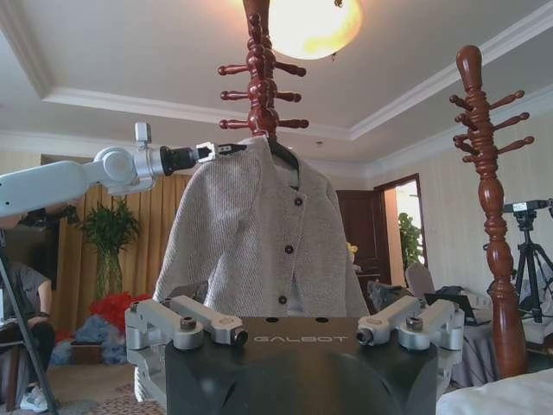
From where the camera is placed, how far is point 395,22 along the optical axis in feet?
7.96

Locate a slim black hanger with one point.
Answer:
(285, 155)

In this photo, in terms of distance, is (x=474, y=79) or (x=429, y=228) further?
(x=429, y=228)

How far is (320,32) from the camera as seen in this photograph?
6.187ft

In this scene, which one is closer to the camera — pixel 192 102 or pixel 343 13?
pixel 343 13

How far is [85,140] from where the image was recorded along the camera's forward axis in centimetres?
417.9

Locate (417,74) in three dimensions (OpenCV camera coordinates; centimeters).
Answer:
(135.2, -126.1, 313.0)

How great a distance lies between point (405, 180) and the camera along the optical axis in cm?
494.9

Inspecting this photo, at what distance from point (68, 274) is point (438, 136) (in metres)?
5.13

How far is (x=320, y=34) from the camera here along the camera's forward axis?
1893mm

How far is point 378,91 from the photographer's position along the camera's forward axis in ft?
11.25

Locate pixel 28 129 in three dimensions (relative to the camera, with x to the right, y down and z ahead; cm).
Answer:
(-280.1, -92.8, 384.8)

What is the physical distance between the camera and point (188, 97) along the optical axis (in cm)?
345.4

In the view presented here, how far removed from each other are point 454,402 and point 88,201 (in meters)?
4.82

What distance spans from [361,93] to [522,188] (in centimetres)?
189.9

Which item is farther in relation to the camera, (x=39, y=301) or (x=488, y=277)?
(x=488, y=277)

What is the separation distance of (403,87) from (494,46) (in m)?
0.84

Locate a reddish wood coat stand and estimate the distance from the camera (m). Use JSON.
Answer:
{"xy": [260, 65], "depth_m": 0.932}

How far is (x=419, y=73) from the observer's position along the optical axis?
10.160 ft
